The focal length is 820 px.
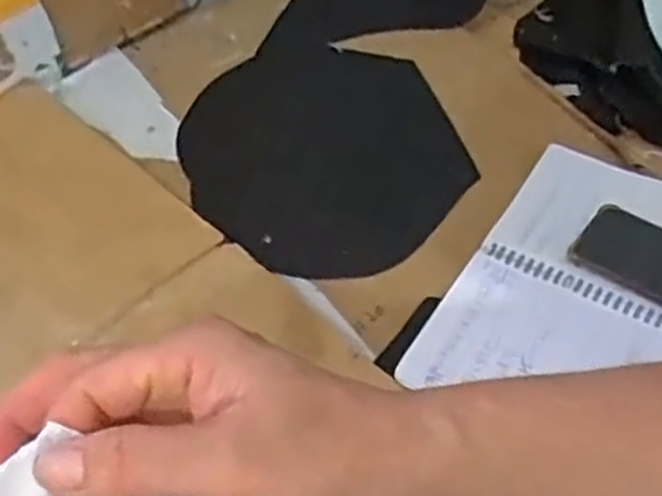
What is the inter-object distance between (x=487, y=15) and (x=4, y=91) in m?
0.480

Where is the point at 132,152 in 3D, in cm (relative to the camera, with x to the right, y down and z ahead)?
(-17.7, -8.4, 77.5)

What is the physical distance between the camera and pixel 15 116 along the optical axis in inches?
31.67

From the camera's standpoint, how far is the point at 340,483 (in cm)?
24.8

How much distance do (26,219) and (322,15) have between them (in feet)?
1.188

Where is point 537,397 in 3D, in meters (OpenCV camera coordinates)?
(0.075, 0.054, 0.287)

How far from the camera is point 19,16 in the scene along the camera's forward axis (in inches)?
30.42

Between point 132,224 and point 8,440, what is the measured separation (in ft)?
1.435

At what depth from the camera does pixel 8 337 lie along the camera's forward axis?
657mm

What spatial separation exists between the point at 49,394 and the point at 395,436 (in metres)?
0.116

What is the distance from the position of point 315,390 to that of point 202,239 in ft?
1.472

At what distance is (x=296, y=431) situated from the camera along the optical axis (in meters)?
0.247

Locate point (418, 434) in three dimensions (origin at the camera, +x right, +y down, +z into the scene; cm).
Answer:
(2.9, 6.1, 26.3)

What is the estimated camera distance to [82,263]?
2.264 feet

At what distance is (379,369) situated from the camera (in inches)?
23.68

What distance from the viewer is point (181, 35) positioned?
0.868 metres

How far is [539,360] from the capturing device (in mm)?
596
